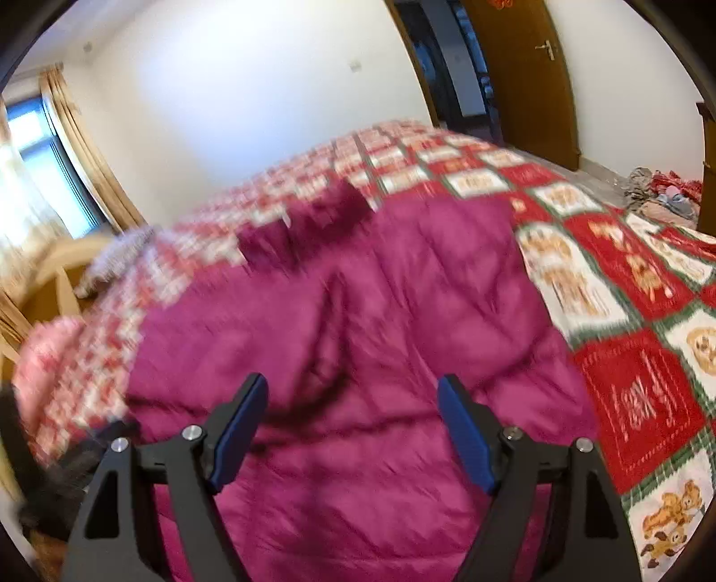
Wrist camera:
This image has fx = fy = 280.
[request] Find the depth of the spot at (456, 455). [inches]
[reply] 4.5
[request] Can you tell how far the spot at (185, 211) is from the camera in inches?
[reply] 78.9
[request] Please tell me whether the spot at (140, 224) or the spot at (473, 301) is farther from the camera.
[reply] spot at (140, 224)
